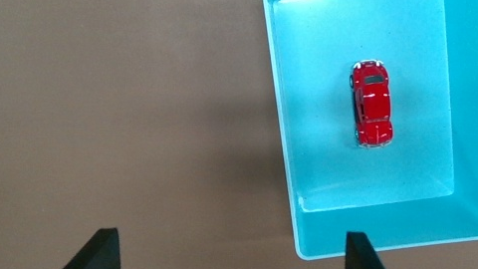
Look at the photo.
Input: In the real world, how wide is the red beetle toy?
Output: 44 mm
Input: How far is the blue box from where the picture was taken?
Output: 492 mm
Input: longest dimension the red beetle toy
Output: 111 mm
